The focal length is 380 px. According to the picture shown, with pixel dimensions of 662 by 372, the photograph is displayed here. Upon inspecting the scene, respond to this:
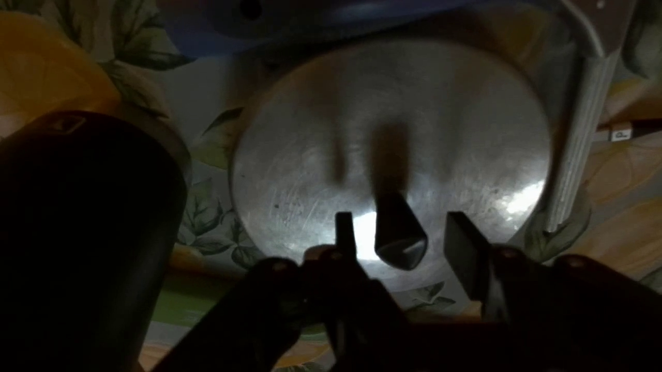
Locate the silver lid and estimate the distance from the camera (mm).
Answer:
[290, 171], 167 mm

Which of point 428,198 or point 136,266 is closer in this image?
point 136,266

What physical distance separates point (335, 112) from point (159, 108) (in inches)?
3.31

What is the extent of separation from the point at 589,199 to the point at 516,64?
109 mm

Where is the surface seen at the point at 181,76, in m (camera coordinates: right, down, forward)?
(-0.066, -0.049, 0.165)

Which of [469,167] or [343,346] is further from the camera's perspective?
[469,167]

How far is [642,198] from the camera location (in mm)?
216

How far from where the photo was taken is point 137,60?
0.160 m

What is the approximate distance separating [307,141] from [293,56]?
35mm

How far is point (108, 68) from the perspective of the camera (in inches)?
6.37

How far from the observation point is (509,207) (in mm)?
187

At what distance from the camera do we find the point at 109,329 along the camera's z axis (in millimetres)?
114

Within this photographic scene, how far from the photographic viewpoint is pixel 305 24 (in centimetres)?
12.5

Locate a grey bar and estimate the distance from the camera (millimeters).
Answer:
(578, 144), 179 millimeters

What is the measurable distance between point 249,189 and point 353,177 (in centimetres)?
4.8

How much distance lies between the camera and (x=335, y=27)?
127 mm

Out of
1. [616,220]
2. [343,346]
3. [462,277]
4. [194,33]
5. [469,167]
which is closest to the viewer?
[343,346]

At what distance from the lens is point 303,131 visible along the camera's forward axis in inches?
6.11

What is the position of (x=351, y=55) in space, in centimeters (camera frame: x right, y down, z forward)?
(0.7, -4.8, 13.7)
